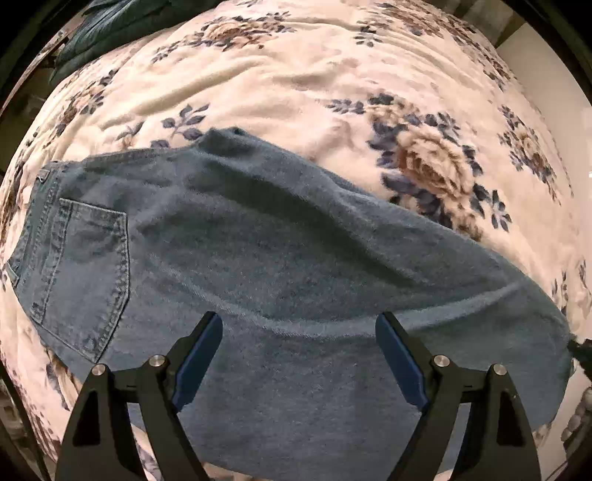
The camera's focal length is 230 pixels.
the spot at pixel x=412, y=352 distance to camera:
7.3 centimetres.
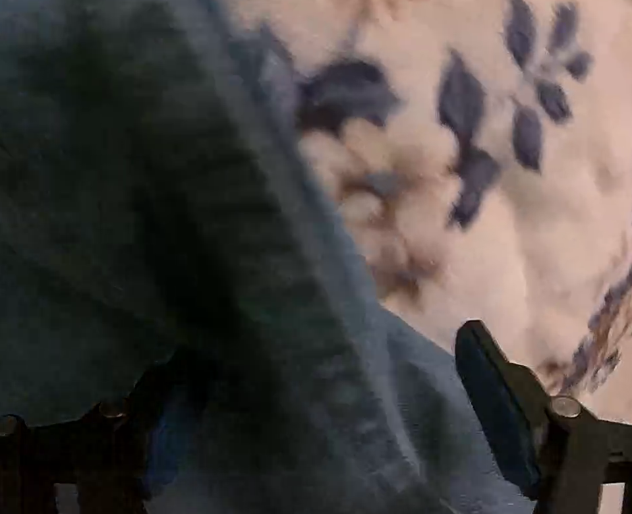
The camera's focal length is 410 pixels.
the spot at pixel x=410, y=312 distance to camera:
14.3 centimetres.
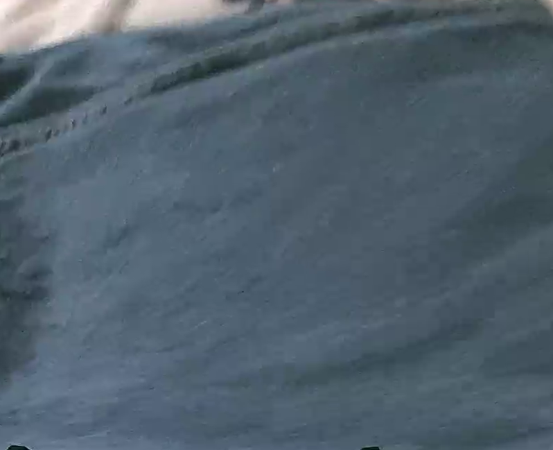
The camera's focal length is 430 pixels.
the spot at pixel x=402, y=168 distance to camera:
17.2 centimetres.
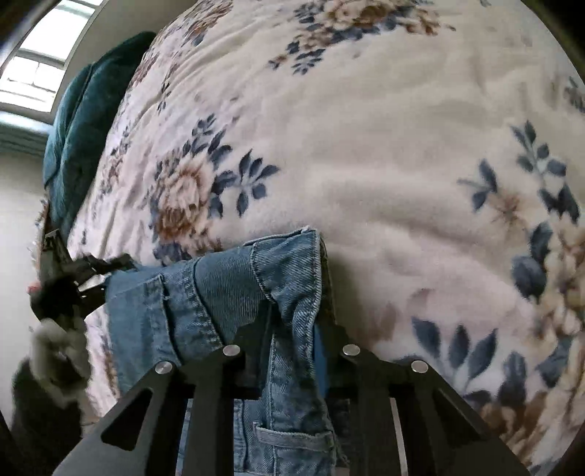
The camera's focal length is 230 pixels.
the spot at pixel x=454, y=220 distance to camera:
10.2 centimetres.
